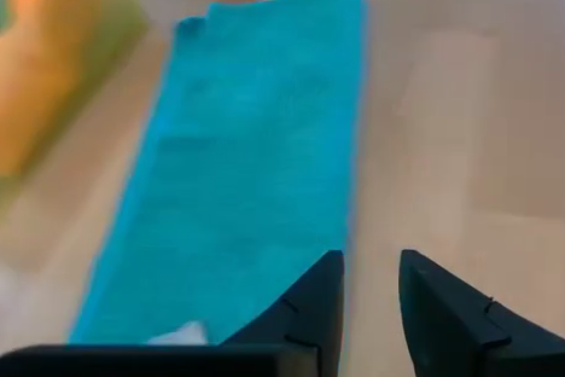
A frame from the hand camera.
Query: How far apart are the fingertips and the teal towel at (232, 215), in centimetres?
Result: 12.9 centimetres.
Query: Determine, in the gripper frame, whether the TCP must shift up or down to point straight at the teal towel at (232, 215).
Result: Down.
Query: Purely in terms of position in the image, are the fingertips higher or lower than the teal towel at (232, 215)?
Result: Lower.
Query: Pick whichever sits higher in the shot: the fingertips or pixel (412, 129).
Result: Pixel (412, 129).
